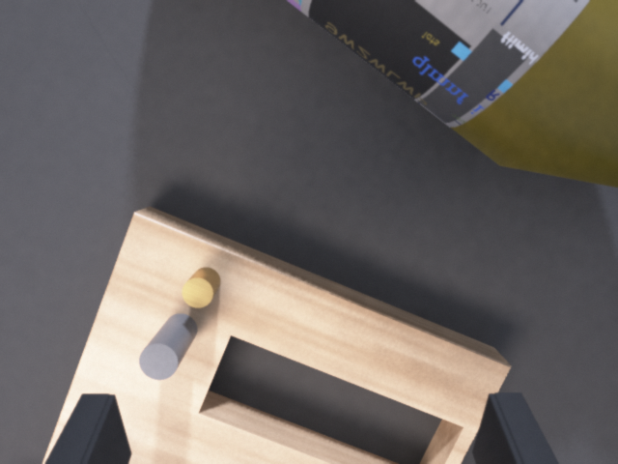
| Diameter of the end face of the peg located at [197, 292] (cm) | 0.9 |
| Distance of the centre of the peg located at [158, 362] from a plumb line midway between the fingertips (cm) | 4.0 |
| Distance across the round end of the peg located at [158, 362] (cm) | 1.1 |
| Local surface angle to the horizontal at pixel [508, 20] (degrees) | 22 |
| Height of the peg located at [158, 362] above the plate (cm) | 2.5 |
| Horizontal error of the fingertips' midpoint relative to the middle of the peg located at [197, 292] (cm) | 3.5 |
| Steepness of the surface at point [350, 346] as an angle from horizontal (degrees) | 0 |
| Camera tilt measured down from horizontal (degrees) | 80 |
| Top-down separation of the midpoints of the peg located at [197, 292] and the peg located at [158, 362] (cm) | 1.8 |
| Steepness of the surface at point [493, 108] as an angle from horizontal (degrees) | 54 |
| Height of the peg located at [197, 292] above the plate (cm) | 1.3 |
